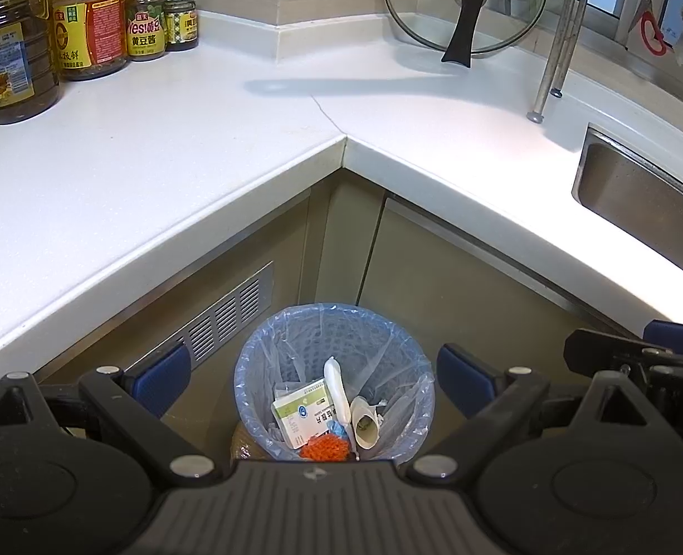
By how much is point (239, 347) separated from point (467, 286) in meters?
0.286

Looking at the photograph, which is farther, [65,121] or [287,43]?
[287,43]

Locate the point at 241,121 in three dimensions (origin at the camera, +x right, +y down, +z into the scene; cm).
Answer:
(-10.6, -16.6, 41.1)

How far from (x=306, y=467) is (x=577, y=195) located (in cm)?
49.9

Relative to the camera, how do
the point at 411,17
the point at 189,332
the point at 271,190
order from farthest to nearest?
1. the point at 411,17
2. the point at 189,332
3. the point at 271,190

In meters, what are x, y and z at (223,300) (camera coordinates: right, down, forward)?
(-0.122, 0.024, 0.421)

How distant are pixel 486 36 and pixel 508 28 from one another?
5.7cm

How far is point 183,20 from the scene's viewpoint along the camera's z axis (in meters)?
0.536

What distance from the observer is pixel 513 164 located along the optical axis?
0.438 m

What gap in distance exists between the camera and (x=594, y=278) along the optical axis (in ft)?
1.082

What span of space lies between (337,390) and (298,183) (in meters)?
0.328

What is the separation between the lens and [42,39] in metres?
0.340

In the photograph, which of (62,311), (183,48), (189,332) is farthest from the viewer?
(183,48)

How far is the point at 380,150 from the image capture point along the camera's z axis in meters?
0.403

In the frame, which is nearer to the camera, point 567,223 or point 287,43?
point 567,223

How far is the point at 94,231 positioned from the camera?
0.879 feet

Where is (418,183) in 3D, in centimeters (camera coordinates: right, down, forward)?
(7.6, -9.1, 39.4)

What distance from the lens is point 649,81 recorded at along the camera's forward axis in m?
0.608

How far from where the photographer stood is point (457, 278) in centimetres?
45.6

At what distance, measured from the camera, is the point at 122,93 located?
44.0 cm

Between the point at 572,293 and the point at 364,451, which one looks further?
the point at 364,451

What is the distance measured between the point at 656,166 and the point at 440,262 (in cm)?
54.9

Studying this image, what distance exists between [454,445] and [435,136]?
436 millimetres
